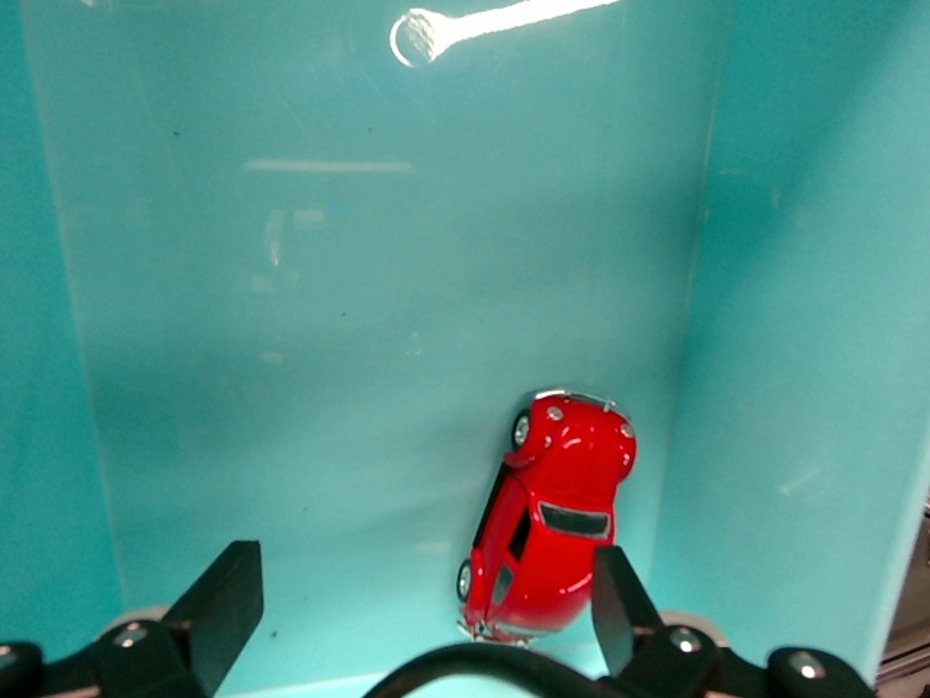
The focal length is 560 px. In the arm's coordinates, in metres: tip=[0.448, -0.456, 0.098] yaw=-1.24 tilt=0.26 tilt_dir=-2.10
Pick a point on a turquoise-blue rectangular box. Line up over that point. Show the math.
Turquoise-blue rectangular box: at (343, 362)
Going straight down, the gripper lands at: (431, 556)
Error right in the picture ≈ -0.023 m
Error up in the picture ≈ 0.042 m
Picture right, in the arm's axes = (cos(yaw), sin(yaw)) = (cos(-1.24), sin(-1.24)) = (0.325, -0.946)
Picture up, in the arm's axes = (-sin(yaw), cos(yaw)) = (0.946, 0.325)
Move = error right × picture right + error up × picture up = -0.023 × (0.325, -0.946) + 0.042 × (0.946, 0.325) = (0.032, 0.035) m
Target = tip + move = (0.448, -0.456) + (0.032, 0.035) = (0.480, -0.421) m
Length of the move = √(0.032² + 0.035²) = 0.047 m
Already lined up (within 0.02 m)? 0.047 ≥ 0.02, so no
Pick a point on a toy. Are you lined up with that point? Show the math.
Toy: at (525, 578)
Going straight down, the gripper lands at: (431, 556)
Error right in the picture ≈ 0.038 m
Error up in the picture ≈ -0.038 m
Picture right, in the arm's axes = (cos(yaw), sin(yaw)) = (cos(-1.24), sin(-1.24)) = (0.325, -0.946)
Picture up, in the arm's axes = (-sin(yaw), cos(yaw)) = (0.946, 0.325)
Move = error right × picture right + error up × picture up = 0.038 × (0.325, -0.946) + (-0.038) × (0.946, 0.325) = (-0.024, -0.048) m
Target = tip + move = (0.448, -0.456) + (-0.024, -0.048) = (0.424, -0.504) m
Length of the move = √((-0.024)² + (-0.048)²) = 0.054 m
Lined up (within 0.02 m)? 0.054 ≥ 0.02, so no
